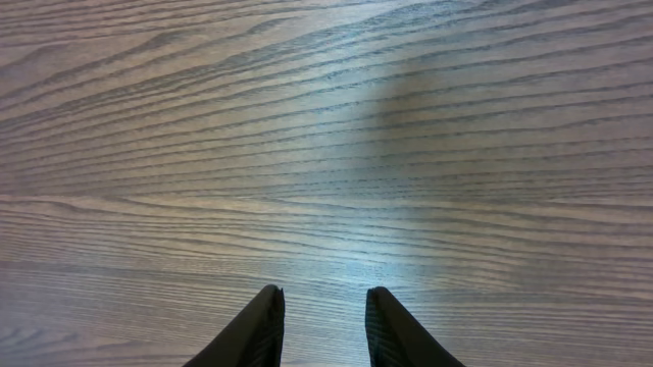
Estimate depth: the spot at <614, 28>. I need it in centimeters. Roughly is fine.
About 17 centimeters
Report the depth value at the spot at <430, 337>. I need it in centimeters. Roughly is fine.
About 6 centimeters
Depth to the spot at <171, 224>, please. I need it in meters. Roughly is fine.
About 0.28 meters
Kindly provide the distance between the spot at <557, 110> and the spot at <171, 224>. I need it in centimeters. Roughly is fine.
About 29 centimeters
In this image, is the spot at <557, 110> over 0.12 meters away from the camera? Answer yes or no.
Yes
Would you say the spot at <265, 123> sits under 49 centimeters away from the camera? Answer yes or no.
Yes
